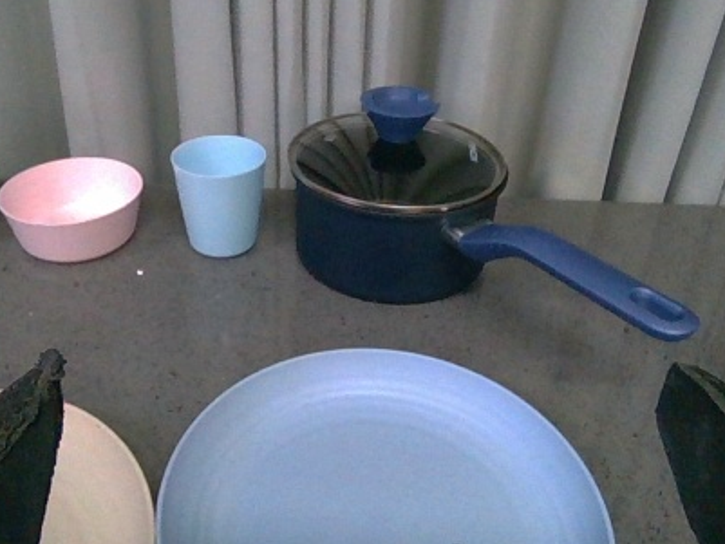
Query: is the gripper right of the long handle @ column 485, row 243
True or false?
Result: false
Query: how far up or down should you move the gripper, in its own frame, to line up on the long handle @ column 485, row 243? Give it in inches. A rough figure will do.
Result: 7 inches down
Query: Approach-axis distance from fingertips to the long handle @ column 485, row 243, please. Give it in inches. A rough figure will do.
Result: about 13 inches
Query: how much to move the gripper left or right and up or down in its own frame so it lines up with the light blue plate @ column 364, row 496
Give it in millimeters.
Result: 29 millimeters right and 252 millimeters down
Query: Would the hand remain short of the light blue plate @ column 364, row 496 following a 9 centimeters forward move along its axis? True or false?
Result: true
